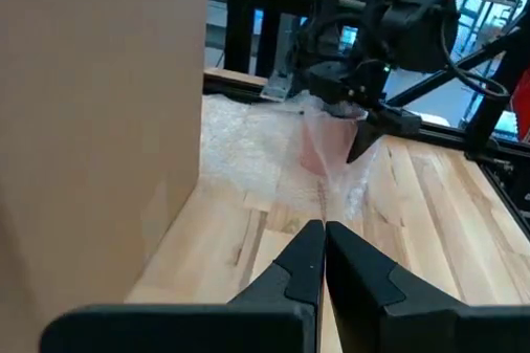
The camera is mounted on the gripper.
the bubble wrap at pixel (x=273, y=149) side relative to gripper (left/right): Left
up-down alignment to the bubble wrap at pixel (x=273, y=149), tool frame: Down 8.5 cm
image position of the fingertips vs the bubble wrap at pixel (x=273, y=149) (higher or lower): Lower
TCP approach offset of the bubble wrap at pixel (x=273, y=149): 42.4 cm
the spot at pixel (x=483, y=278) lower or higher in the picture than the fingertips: Lower
